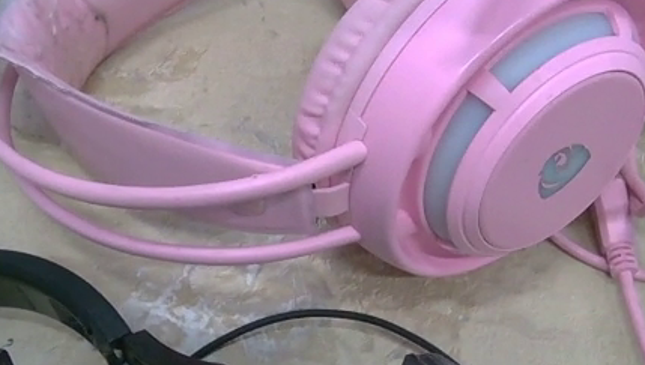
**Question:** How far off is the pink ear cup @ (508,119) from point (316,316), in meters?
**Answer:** 0.088

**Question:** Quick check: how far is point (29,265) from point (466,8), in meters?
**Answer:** 0.127

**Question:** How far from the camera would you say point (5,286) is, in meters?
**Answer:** 0.177

